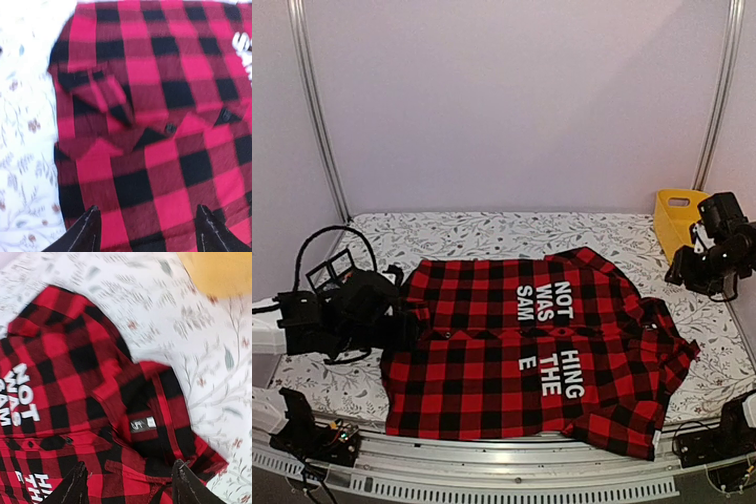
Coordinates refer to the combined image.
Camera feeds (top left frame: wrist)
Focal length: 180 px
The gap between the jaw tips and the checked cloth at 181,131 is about 13 cm.
